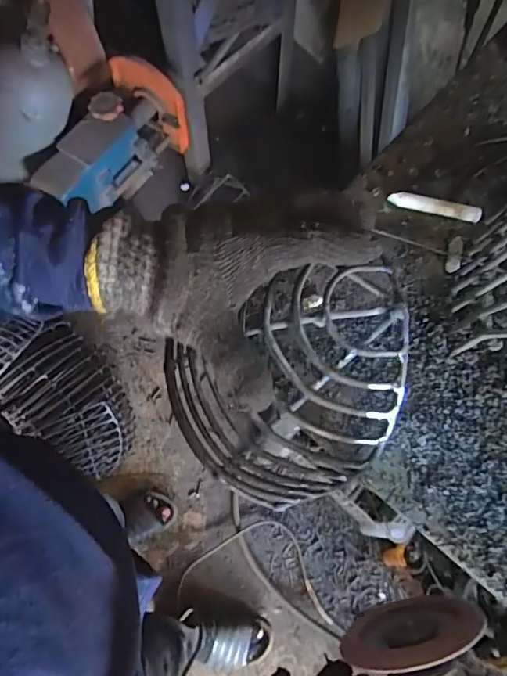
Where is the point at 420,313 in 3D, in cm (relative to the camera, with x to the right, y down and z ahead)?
(13.3, -2.0, 40.0)

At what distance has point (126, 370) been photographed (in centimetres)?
131.4

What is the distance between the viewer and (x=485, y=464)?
36.2cm

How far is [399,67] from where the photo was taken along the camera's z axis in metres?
1.149

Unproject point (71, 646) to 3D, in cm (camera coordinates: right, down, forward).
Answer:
(-8.8, 15.0, 24.4)

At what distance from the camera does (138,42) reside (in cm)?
123.4

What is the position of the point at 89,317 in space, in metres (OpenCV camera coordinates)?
(-0.455, -0.058, 1.394)

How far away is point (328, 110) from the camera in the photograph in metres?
1.509

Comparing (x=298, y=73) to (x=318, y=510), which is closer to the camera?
(x=318, y=510)

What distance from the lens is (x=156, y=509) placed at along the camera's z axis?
1.175 meters

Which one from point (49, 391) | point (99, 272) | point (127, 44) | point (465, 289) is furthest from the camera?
point (127, 44)

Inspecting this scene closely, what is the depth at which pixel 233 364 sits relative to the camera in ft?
1.013

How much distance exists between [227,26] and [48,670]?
1.240 meters

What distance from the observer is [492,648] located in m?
0.956

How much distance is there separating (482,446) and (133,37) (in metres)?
1.269

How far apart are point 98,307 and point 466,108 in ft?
1.262

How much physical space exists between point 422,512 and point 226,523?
90.9cm

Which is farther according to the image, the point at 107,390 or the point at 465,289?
the point at 107,390

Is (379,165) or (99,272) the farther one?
(379,165)

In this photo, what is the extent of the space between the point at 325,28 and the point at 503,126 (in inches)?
41.94

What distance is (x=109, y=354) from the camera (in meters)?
1.318

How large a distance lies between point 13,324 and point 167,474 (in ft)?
1.665

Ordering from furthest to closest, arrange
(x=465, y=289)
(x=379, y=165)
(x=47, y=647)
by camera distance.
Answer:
1. (x=379, y=165)
2. (x=465, y=289)
3. (x=47, y=647)
